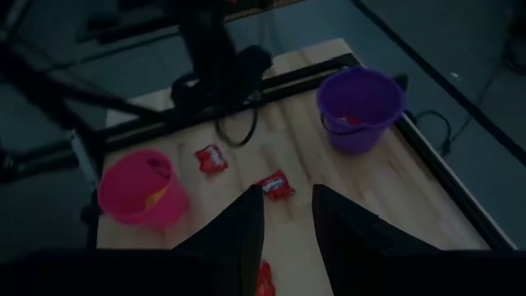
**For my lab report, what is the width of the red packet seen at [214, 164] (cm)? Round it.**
approx. 6 cm

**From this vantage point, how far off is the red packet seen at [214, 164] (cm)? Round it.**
approx. 62 cm

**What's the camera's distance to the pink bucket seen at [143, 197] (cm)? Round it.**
approx. 59 cm

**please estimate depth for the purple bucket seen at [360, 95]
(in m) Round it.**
approx. 0.61 m

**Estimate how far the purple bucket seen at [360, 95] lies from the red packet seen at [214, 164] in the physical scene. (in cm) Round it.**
approx. 37 cm

